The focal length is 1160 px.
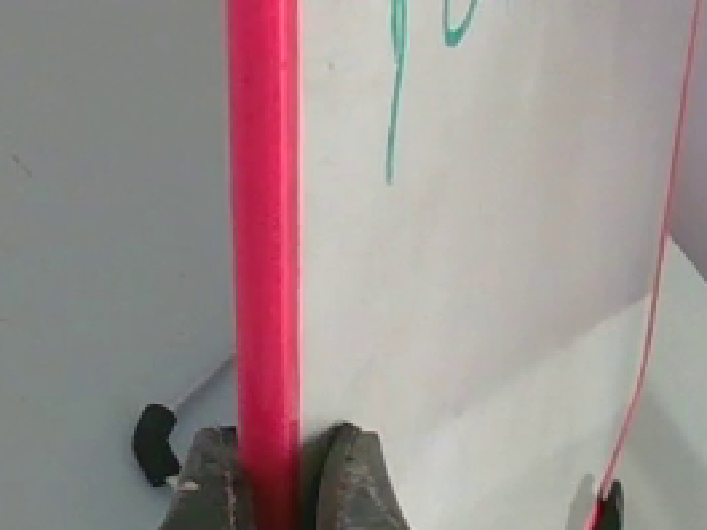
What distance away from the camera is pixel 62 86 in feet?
1.381

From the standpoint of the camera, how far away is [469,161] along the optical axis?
188mm

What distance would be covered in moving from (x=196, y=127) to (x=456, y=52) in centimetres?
30.9

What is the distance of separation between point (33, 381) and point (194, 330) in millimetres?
75

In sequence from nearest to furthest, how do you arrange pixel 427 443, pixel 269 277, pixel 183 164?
pixel 269 277 → pixel 427 443 → pixel 183 164

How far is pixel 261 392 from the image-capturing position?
0.126 metres

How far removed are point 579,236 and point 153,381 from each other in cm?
14.9

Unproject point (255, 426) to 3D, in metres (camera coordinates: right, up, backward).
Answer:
(-0.011, -0.018, -0.128)

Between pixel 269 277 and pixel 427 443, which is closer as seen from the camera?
pixel 269 277

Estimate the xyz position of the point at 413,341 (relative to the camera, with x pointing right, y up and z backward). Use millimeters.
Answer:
(9, -12, -173)

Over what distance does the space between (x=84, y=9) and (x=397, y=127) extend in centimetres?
33.7

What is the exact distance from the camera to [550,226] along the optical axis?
0.258 metres

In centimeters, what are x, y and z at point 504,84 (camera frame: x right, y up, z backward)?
(2.6, 3.1, -20.2)

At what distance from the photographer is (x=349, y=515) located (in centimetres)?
10.8

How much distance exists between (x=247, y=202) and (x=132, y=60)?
1.185ft

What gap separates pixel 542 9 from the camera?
0.718 feet

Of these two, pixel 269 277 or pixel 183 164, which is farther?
pixel 183 164

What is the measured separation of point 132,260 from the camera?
393 millimetres

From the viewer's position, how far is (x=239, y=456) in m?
0.126

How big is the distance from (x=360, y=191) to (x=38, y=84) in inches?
11.79

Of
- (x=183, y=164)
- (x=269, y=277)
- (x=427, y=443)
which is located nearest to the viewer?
(x=269, y=277)

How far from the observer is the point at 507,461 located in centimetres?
25.6
